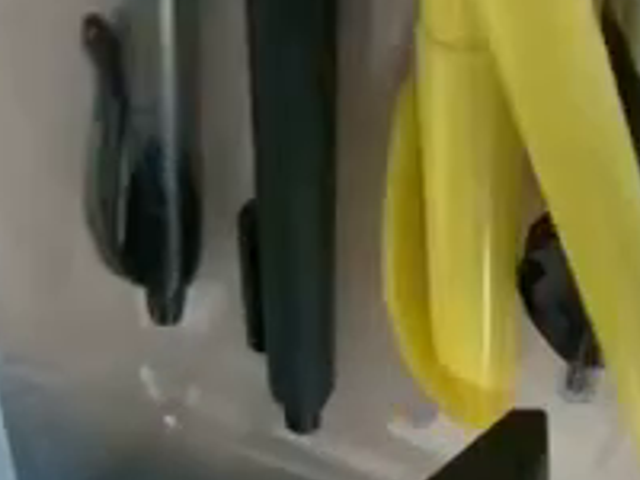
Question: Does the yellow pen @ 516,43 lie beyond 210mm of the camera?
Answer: no

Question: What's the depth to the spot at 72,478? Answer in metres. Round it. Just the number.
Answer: 0.21

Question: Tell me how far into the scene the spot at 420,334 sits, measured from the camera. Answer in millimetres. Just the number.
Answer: 138

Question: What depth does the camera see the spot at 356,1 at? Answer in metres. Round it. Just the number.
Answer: 0.12

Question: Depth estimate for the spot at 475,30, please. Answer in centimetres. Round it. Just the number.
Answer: 10

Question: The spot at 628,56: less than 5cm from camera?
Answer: no

